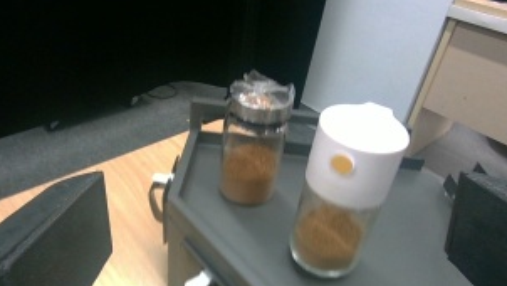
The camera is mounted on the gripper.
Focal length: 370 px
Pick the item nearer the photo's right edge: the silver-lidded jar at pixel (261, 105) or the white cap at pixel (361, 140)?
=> The white cap
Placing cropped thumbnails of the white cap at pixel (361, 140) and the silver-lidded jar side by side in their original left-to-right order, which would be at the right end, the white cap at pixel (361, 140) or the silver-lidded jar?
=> The white cap
